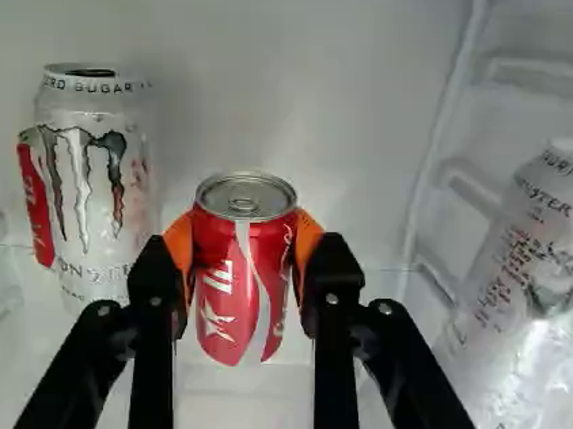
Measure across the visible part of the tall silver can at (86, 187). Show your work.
Real span ~ 5.2 cm
Endpoints: (46, 189), (152, 185)
Span in the image = sqrt((152 - 46)**2 + (189 - 185)**2) = 106 px
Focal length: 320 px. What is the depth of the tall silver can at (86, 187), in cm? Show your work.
Distance from the camera = focal length * real span / span in the image = 320 * 5.2 / 106 = 15.7 cm
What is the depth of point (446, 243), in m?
0.261
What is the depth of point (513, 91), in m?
0.210
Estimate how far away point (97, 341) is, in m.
0.111
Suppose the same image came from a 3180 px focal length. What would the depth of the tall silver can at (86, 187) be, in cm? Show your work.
Distance from the camera = focal length * real span / span in the image = 3180 * 5.2 / 106 = 156.0 cm
